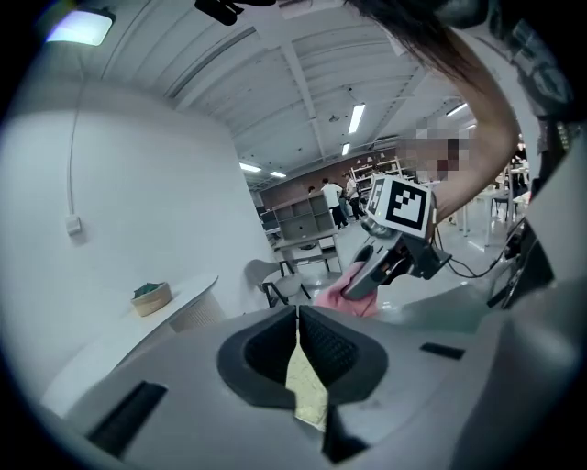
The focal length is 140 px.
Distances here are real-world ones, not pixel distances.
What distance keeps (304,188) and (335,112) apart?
2.667 meters

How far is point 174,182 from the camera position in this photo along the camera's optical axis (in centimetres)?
93.5

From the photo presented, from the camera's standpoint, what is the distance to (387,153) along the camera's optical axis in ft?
13.862

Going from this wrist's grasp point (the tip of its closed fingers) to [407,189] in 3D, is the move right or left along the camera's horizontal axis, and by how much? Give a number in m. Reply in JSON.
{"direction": "right", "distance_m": 0.130}

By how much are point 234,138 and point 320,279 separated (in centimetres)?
307.3

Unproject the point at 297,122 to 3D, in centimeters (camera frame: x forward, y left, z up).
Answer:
(232.8, -5.9, 230.6)

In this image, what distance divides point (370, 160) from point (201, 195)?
5.448 metres

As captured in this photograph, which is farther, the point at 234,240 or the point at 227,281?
the point at 234,240

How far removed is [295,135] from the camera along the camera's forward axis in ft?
9.548

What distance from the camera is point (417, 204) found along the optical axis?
0.436 feet

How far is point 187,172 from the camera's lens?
1.071 metres

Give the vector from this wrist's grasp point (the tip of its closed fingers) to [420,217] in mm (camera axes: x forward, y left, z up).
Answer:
(22, -145, 77)

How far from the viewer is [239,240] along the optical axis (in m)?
1.610

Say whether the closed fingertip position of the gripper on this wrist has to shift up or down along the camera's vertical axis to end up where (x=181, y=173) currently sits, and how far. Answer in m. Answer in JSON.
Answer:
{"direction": "up", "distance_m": 0.643}

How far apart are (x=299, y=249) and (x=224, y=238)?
265.4cm

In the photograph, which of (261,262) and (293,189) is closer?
(261,262)

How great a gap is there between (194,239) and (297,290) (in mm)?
1103

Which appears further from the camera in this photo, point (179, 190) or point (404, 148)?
point (404, 148)

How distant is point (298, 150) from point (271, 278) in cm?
371.3

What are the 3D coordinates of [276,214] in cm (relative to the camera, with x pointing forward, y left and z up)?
(235.9, 31.5, 37.9)

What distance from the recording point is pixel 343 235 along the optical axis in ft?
12.037

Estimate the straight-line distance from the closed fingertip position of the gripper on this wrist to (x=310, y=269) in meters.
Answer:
2.567

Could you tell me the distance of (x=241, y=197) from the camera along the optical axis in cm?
184.1

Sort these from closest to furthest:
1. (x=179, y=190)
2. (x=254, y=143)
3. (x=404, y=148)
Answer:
(x=179, y=190), (x=254, y=143), (x=404, y=148)

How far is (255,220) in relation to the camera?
203.5 centimetres

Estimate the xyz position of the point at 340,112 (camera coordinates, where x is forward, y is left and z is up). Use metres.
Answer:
(2.266, -0.979, 2.637)

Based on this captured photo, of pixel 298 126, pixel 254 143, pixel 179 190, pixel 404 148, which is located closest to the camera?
pixel 179 190
